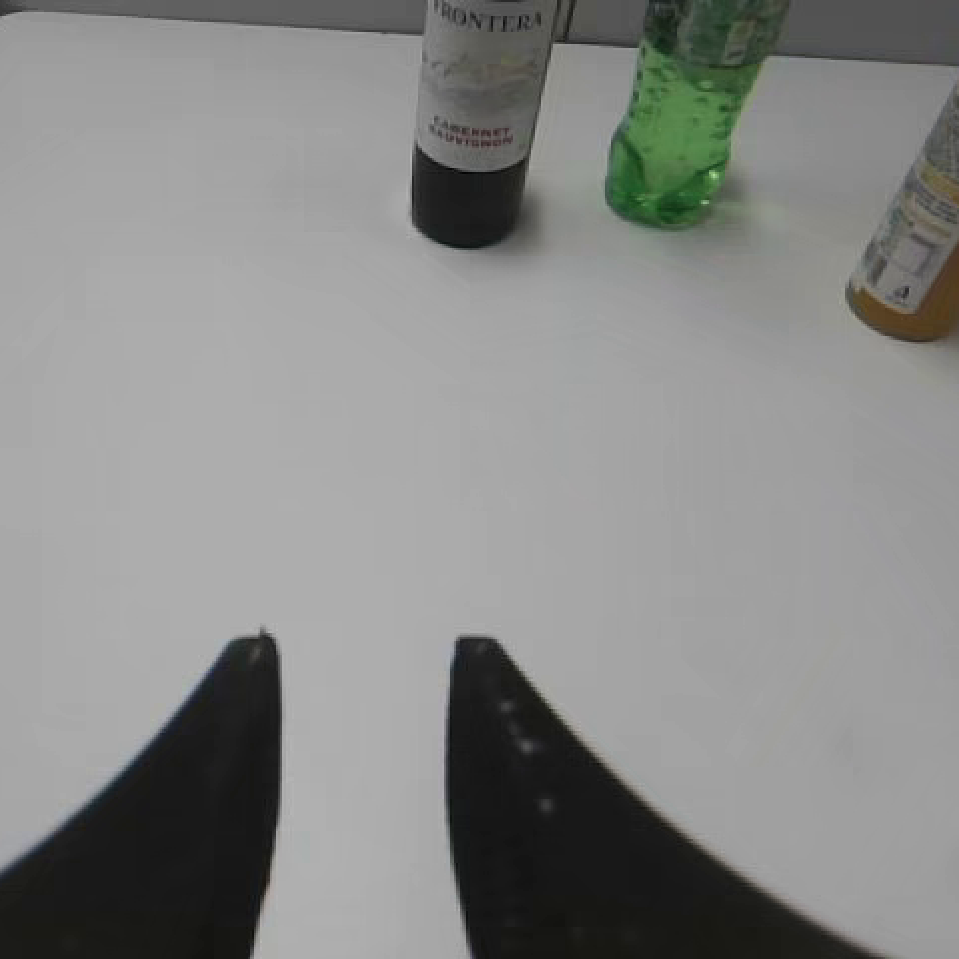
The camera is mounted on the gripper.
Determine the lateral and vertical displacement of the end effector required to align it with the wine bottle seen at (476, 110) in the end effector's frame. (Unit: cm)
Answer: right: 5.7 centimeters, then up: 6.1 centimeters
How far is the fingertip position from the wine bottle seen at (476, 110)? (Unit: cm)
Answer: 40.2 centimeters
